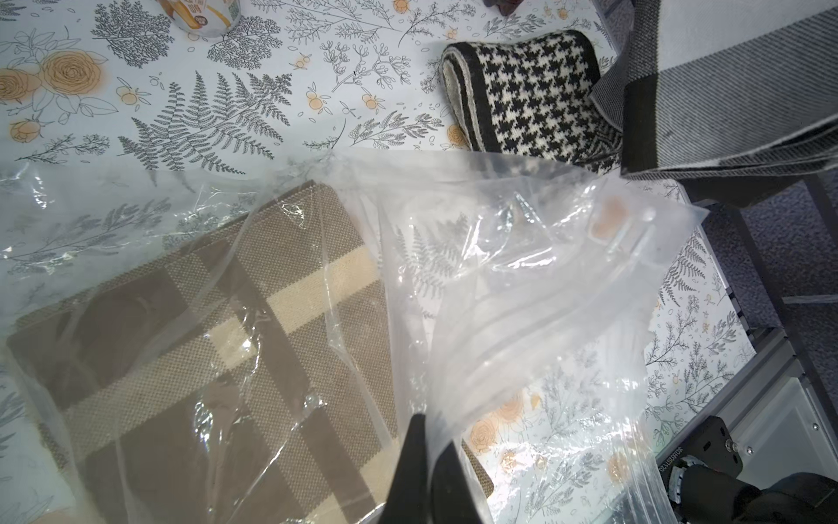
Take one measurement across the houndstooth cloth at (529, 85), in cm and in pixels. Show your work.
True span ≈ 13.5 cm
Opposite edges: (525, 41), (537, 156)
Span in the image = √((537 − 525)² + (156 − 41)²) = 116 px
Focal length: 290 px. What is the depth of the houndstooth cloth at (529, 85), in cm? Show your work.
Depth = focal length × true span ÷ span in the image = 290 × 13.5 ÷ 116 = 33.8 cm
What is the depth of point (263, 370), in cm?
22.3
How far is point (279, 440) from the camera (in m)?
0.218
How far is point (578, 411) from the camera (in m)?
0.334
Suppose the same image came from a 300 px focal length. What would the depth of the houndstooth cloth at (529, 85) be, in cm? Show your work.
Depth = focal length × true span ÷ span in the image = 300 × 13.5 ÷ 116 = 34.9 cm
